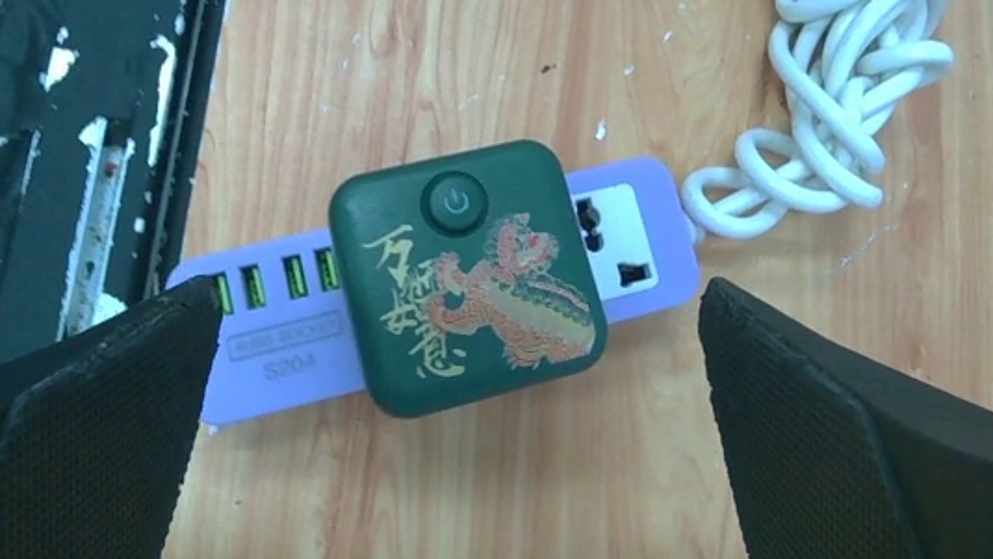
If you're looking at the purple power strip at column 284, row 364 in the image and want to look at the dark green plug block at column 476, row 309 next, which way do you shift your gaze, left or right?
right
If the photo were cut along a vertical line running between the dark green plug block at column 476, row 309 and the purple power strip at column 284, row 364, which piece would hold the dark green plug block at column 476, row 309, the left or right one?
right
